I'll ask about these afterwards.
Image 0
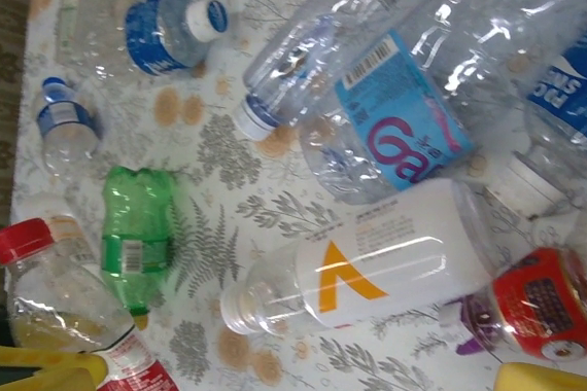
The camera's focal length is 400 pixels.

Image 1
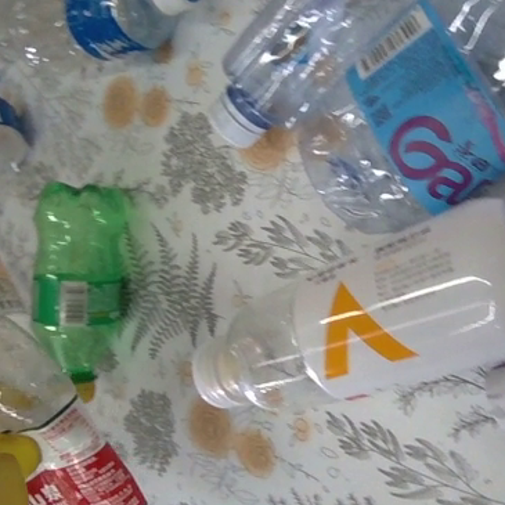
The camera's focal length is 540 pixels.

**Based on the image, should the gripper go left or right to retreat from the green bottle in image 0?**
right

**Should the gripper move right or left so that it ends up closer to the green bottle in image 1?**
left

